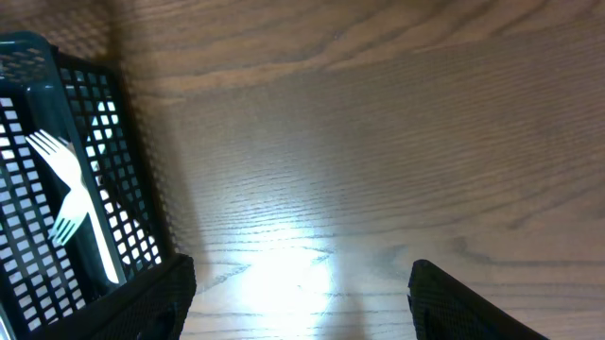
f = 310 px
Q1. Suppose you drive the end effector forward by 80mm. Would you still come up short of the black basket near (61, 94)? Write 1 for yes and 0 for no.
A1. 1

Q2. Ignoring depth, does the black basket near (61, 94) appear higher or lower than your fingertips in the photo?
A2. Higher.

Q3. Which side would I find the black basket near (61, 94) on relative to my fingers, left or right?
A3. Left.

